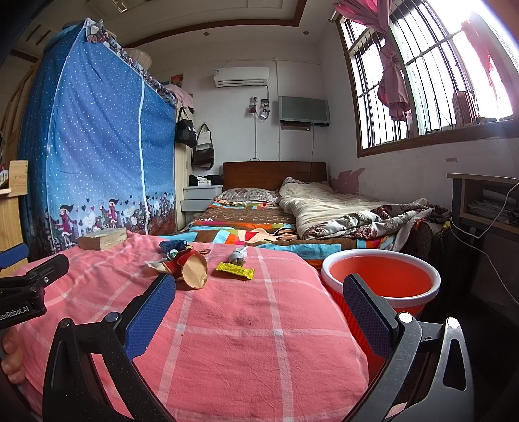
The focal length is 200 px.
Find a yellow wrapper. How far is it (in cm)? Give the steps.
Location: (227, 267)
Edge pixels: (217, 265), (253, 274)
Size in the image = sqrt((253 - 217)**2 + (274 - 265)**2) = 37 px
Actual size ~ 5.7 cm
Depth = focal length * actual size / size in the image = 200 * 5.7 / 37 = 30.8 cm
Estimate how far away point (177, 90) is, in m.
2.060
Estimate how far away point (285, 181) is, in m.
2.493
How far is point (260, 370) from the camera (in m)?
0.142
